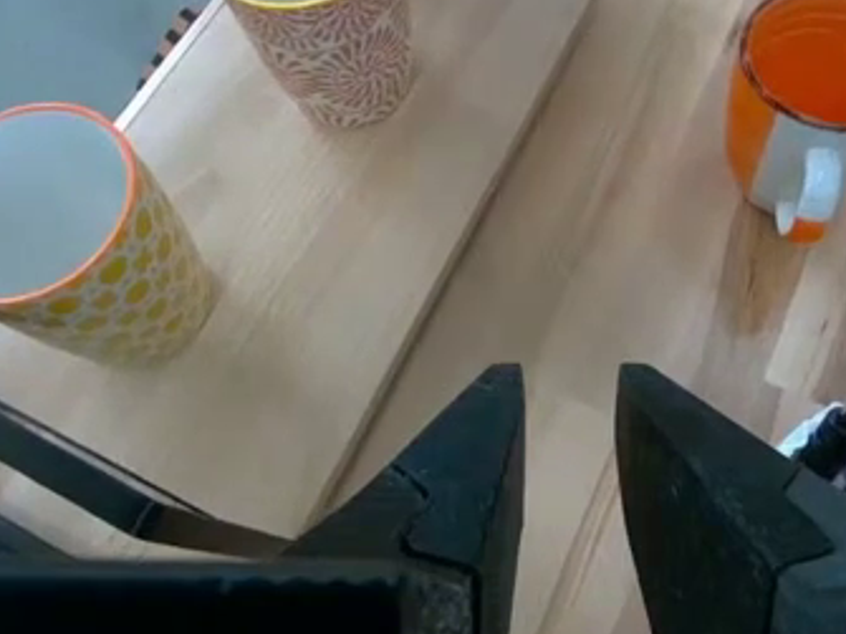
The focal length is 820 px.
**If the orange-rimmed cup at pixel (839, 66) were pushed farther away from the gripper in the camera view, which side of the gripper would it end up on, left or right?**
right

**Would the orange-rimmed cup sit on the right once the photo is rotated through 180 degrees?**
no

